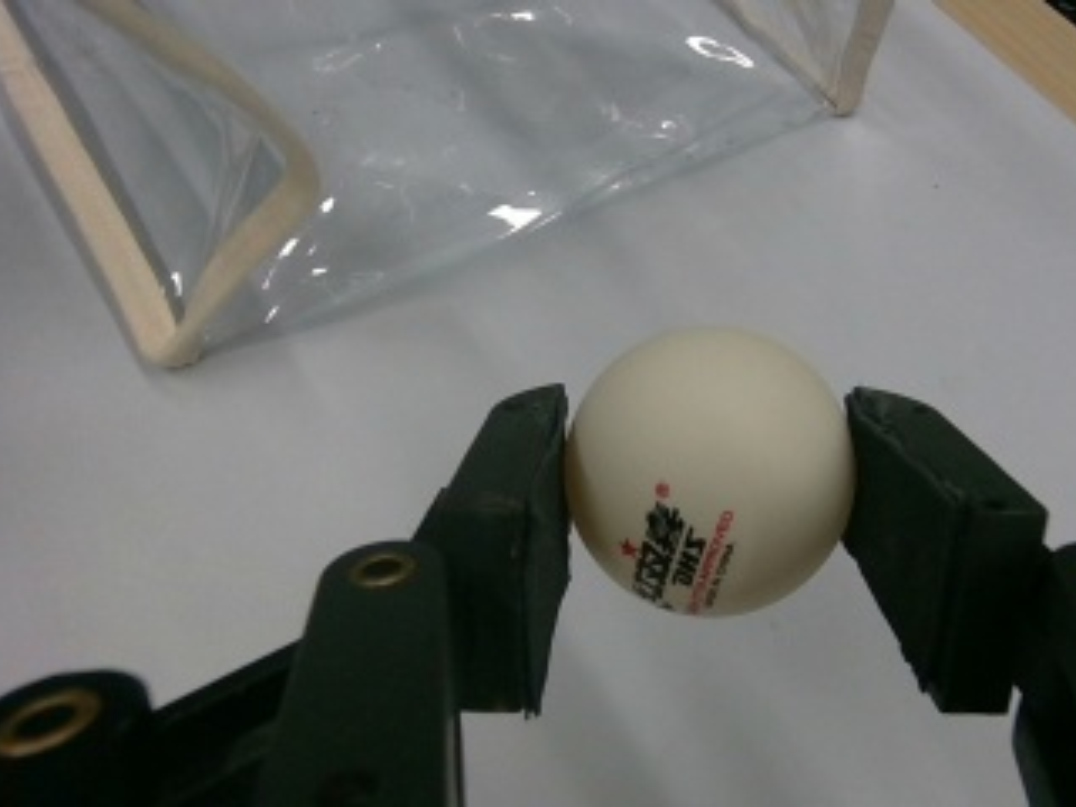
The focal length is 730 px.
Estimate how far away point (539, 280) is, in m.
0.219
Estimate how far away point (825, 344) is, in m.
0.223
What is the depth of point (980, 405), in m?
0.220
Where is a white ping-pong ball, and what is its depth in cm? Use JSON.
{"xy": [711, 469], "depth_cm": 7.3}
